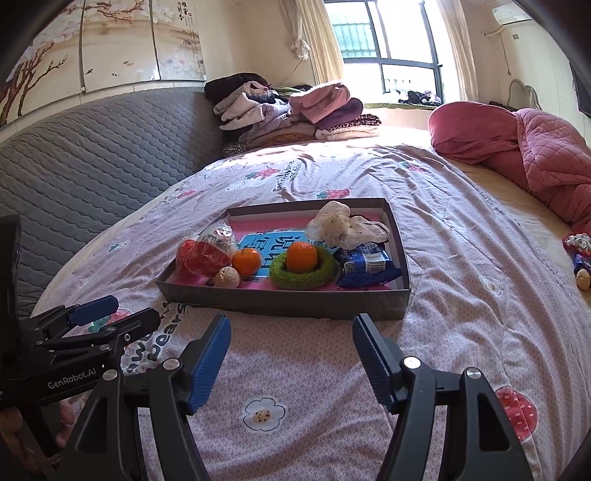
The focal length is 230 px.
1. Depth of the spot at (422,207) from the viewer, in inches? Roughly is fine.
14 in.
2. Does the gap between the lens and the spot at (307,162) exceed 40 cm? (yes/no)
Yes.
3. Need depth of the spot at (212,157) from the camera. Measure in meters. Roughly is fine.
1.22 m.
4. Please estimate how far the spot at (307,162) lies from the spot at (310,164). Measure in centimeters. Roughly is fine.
2 cm.
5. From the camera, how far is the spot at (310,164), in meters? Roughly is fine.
0.66 m.
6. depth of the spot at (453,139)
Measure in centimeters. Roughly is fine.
57 cm.
